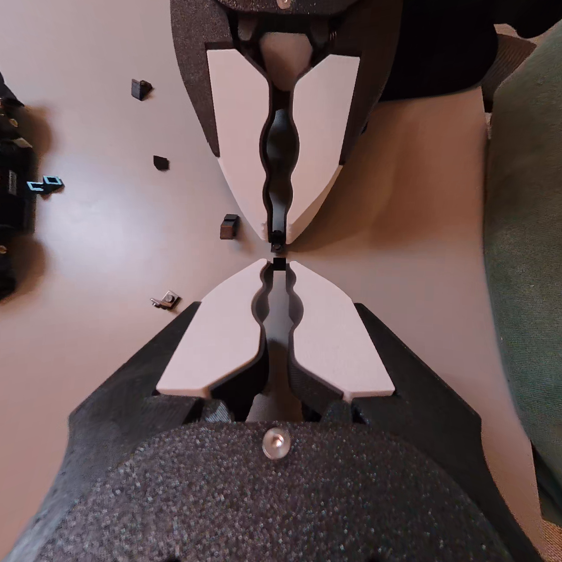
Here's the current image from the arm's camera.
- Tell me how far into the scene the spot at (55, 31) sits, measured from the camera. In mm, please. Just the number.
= 201
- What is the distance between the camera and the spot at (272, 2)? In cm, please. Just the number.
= 8.8
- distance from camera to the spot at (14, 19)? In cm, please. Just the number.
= 20.3
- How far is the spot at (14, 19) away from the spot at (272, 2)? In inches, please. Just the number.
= 11.0
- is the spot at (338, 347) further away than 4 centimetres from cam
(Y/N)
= Y.
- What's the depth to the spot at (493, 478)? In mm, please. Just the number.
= 137
